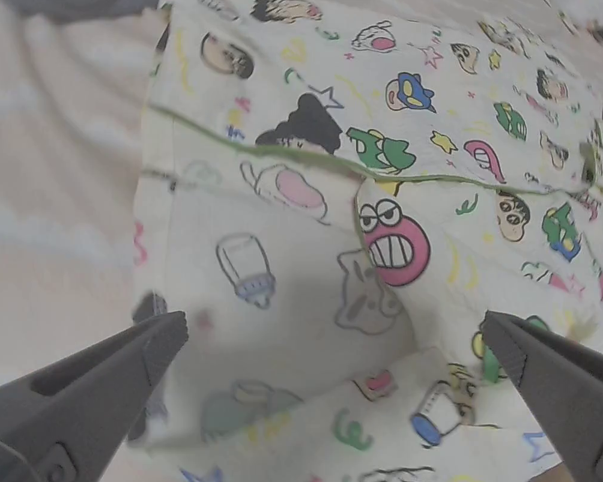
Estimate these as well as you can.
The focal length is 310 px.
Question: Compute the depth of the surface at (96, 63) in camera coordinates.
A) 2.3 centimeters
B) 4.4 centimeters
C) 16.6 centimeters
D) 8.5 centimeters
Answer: C)

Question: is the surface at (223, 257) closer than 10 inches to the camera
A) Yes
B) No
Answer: A)

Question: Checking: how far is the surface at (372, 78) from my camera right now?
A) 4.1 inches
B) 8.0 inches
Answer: B)

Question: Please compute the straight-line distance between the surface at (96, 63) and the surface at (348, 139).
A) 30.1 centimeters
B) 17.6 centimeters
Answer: B)

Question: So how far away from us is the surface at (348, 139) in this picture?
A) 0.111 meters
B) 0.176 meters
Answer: B)

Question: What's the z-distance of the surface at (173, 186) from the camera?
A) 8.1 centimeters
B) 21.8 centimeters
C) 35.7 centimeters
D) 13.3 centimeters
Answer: D)

